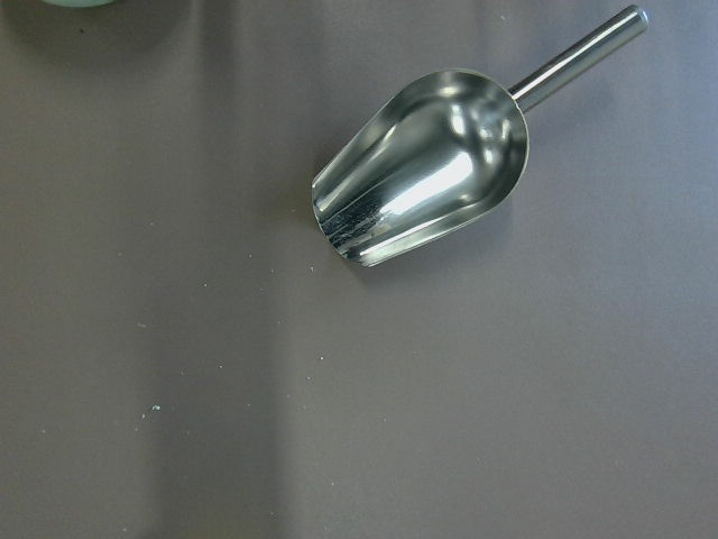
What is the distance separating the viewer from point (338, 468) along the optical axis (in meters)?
0.36

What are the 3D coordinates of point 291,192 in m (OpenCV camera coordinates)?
(-0.049, -0.053, 0.368)

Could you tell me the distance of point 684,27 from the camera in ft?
1.23

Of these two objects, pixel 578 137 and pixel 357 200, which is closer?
pixel 357 200

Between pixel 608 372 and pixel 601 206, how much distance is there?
0.388 ft

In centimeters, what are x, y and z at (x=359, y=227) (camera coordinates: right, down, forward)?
(-0.1, -2.7, 35.2)

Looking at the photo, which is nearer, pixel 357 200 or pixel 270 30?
pixel 357 200

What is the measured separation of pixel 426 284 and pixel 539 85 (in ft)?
0.49

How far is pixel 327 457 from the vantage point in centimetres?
36.2

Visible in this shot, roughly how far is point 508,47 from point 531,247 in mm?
145

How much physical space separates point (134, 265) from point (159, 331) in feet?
0.16

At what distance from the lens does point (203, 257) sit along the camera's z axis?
14.38 inches

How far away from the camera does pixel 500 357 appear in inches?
14.42

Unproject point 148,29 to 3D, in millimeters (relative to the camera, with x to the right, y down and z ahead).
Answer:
(-152, -170, 371)

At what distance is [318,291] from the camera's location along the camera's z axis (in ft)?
1.20

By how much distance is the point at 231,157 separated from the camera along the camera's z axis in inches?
14.49

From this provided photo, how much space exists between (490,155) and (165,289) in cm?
24.1

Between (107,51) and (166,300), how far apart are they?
0.18 m

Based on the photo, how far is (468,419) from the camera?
0.36 m

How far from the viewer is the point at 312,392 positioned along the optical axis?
0.36 m
